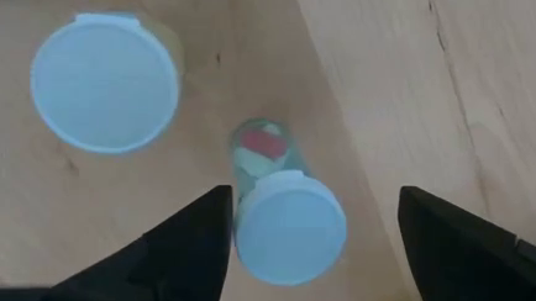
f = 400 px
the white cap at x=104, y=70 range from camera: 0.071 m
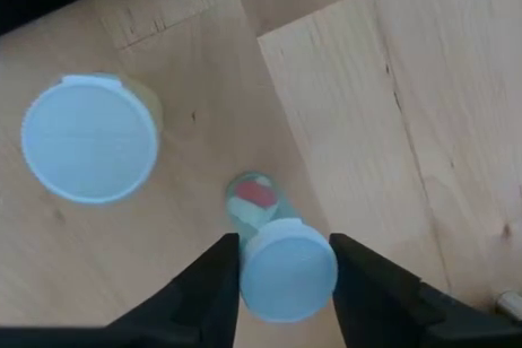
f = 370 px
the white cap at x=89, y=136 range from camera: 0.072 m
